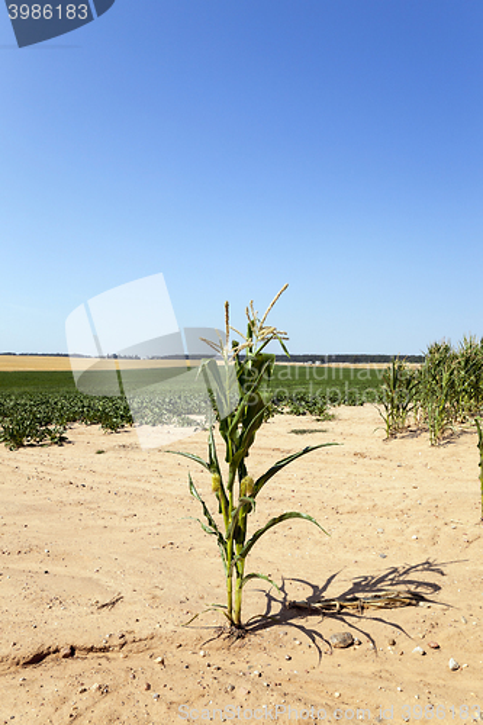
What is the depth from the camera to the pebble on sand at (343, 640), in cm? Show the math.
Edges: (329, 640), (354, 640)
Actual size across the view ≈ 14.7 cm
Apparent size = 354 - 329 = 25 px
Focal length ≈ 410 px
Distance = focal length × actual size / apparent size = 410 × 14.7 / 25 = 241.1 cm
